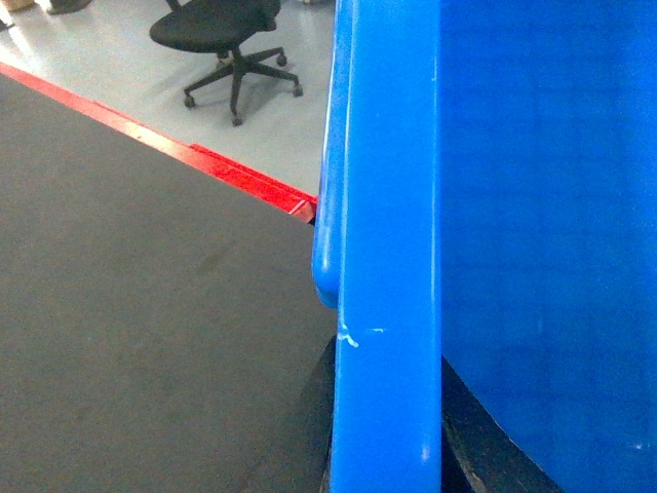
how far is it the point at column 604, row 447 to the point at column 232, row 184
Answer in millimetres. around 485 millimetres
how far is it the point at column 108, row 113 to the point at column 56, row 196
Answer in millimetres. around 231 millimetres
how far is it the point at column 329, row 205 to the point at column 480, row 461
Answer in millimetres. around 50 millimetres
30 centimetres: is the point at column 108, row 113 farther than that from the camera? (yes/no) yes
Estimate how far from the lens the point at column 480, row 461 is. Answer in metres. around 0.064 metres
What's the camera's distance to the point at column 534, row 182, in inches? around 8.6 inches
